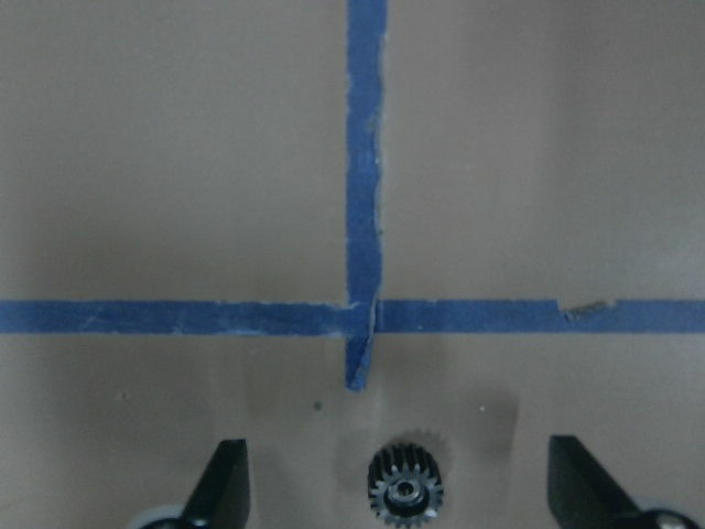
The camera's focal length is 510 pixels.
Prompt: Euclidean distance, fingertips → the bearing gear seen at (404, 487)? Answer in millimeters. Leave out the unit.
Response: 12

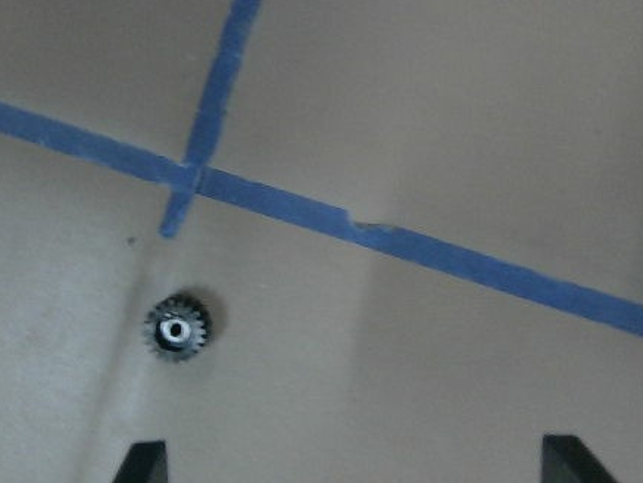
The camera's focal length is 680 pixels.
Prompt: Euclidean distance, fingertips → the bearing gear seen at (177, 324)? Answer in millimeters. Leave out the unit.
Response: 94

